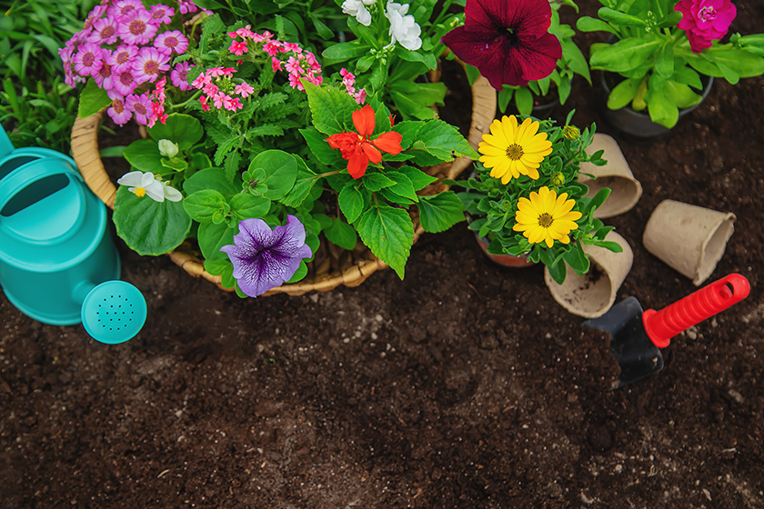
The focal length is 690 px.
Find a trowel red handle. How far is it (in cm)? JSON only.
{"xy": [694, 308], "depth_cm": 67.2}
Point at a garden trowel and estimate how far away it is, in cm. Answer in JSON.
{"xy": [661, 324], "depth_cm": 71.7}
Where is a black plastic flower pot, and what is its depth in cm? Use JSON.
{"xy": [635, 118], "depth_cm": 75.9}
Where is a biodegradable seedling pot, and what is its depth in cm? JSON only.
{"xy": [688, 237], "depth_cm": 72.6}
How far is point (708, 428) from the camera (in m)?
0.73
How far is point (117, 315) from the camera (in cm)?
65.8
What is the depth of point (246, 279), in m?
0.55
